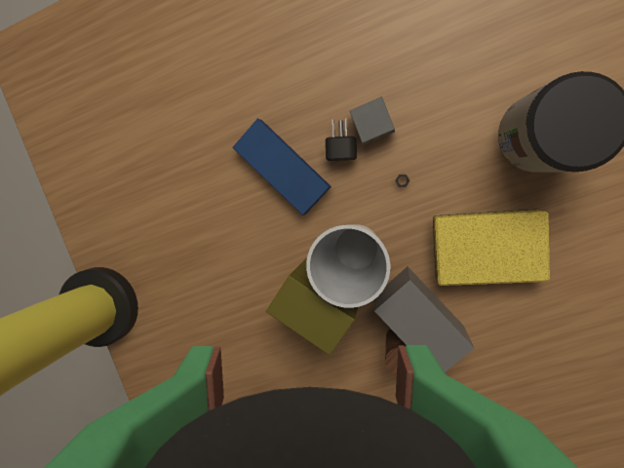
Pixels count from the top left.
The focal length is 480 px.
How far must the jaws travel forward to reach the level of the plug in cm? Around 32.7 cm
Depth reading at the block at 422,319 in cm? Around 44.1 cm
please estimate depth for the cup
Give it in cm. Around 50.9 cm
